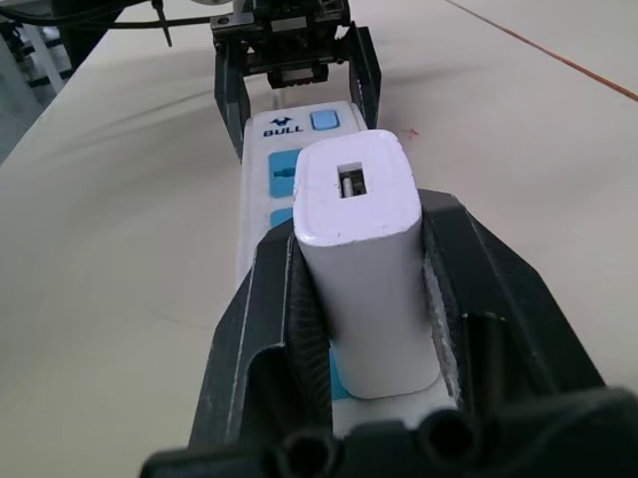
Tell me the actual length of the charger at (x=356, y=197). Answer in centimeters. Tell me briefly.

The real-world length of the charger at (x=356, y=197) comes to approximately 5.7 cm.

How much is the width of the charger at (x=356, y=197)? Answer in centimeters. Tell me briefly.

The real width of the charger at (x=356, y=197) is roughly 1.9 cm.

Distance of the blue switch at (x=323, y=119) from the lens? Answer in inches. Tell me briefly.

The distance from the camera to the blue switch at (x=323, y=119) is 8.1 in.

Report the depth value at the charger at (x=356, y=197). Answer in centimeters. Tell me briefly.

The charger at (x=356, y=197) appears at a camera distance of 8.1 cm.

